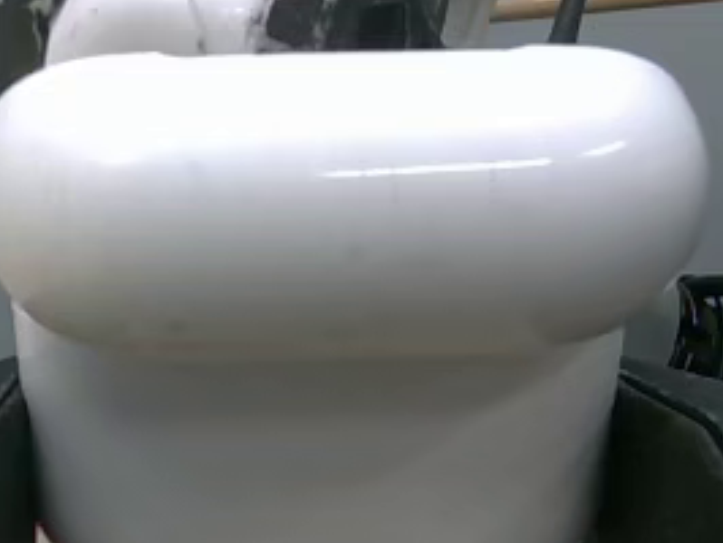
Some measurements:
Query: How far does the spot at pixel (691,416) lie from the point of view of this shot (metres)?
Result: approximately 0.083 m
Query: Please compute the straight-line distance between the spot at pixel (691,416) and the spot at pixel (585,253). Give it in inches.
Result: approximately 0.7 in
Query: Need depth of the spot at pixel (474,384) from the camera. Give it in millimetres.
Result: approximately 83 mm
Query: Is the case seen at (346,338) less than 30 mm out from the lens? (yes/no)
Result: no
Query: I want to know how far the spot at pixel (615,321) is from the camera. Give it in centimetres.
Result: approximately 7.9 cm
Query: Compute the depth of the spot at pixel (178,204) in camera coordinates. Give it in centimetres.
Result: approximately 6.9 cm
